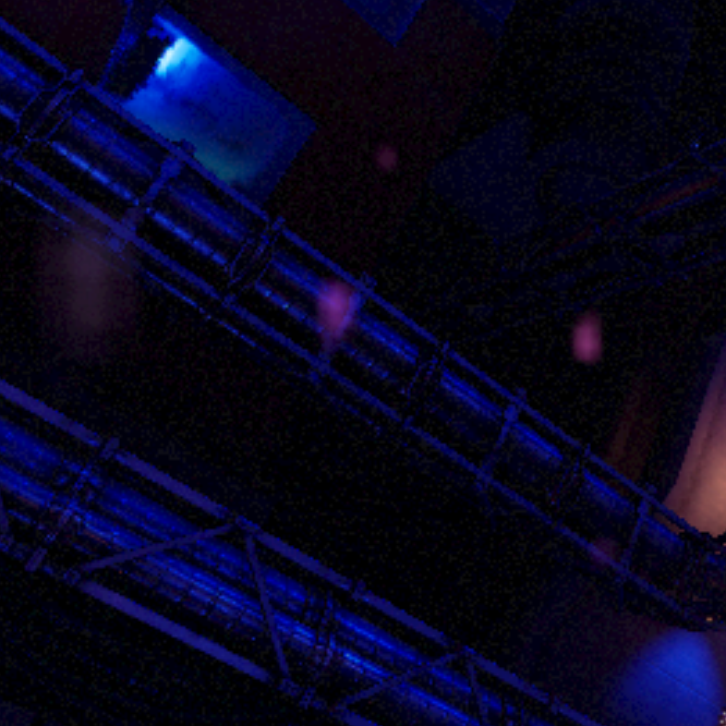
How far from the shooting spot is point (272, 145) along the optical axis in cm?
3200

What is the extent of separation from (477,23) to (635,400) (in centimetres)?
1807

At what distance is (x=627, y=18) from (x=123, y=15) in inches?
1203

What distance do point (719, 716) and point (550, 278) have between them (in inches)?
724

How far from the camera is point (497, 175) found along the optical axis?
47.6 meters

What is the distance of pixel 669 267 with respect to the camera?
25.7m

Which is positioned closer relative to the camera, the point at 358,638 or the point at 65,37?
the point at 358,638

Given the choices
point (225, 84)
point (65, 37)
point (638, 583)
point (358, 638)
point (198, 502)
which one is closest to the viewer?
point (198, 502)

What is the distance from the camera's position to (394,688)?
16.4m

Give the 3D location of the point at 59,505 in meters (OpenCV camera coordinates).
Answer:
(-4.53, 2.14, 14.43)

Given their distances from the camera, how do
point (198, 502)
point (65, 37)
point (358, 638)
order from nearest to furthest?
point (198, 502), point (358, 638), point (65, 37)

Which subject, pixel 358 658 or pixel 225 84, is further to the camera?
pixel 225 84

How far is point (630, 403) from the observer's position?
3933cm

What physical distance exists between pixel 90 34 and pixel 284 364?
9444mm

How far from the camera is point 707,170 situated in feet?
75.8

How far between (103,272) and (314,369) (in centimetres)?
1119

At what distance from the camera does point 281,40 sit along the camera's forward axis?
3252 cm

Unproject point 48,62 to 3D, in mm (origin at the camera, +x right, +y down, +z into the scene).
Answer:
(-6235, -6141, 18743)

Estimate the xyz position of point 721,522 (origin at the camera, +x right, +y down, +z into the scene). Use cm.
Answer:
(1471, 646, 3479)

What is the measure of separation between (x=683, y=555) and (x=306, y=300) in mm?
13069

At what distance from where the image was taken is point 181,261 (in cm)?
2136

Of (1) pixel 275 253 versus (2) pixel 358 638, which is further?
(1) pixel 275 253

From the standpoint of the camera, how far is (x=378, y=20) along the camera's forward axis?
34.9 metres
